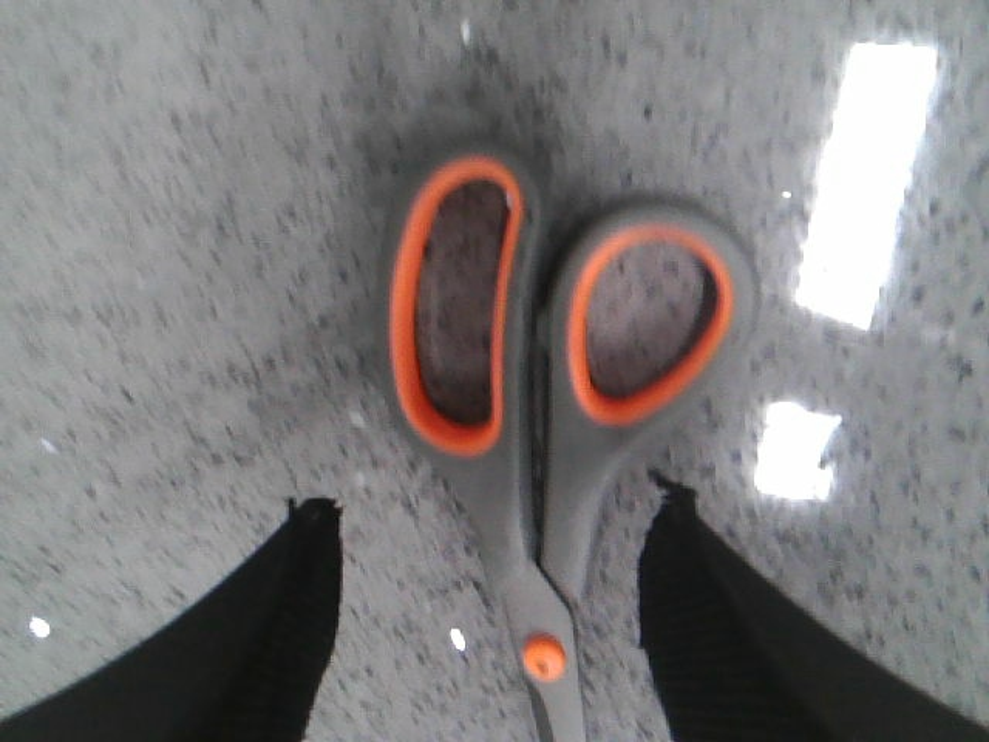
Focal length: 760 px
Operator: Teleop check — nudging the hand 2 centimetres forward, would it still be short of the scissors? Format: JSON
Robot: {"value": true}
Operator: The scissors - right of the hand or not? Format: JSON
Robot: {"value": true}
